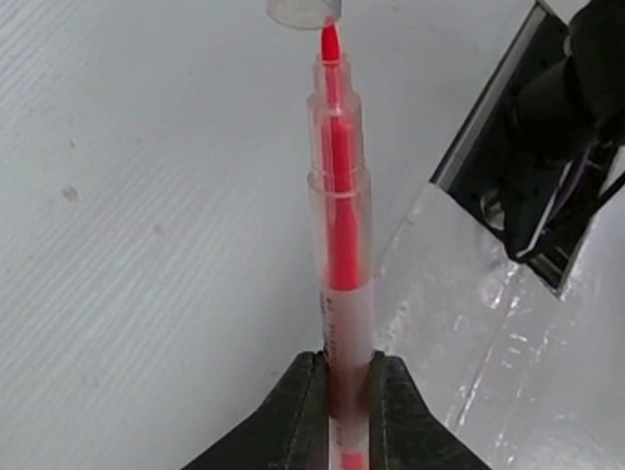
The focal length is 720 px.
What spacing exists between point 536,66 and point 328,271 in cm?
47.6

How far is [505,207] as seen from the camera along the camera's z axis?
19.36 inches

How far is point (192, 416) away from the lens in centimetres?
36.8

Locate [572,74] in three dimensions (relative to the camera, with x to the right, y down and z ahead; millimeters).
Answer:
(166, -103, 450)

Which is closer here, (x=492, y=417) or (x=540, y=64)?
(x=492, y=417)

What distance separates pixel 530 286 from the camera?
1.596ft

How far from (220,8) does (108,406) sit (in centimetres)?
23.7

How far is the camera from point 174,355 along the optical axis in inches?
14.67

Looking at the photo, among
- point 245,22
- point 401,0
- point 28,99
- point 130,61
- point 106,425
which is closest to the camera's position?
point 106,425

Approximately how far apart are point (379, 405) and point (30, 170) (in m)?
0.304

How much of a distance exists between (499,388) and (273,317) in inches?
6.37

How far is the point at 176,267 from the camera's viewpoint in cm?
38.5

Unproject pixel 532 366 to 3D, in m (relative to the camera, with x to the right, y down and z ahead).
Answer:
(0.150, 0.089, 0.470)

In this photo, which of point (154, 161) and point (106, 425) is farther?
point (154, 161)

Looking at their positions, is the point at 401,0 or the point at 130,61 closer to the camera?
the point at 130,61

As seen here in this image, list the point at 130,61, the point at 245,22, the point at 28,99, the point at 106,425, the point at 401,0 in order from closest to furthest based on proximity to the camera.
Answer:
1. the point at 106,425
2. the point at 28,99
3. the point at 130,61
4. the point at 245,22
5. the point at 401,0

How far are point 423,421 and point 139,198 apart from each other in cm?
30.9

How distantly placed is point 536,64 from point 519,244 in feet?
0.489

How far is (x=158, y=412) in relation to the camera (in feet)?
1.186

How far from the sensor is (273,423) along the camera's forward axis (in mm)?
102

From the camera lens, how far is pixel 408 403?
10.9cm

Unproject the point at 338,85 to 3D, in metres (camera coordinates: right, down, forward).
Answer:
(0.003, -0.019, 0.092)

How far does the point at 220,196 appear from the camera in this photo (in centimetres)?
40.7
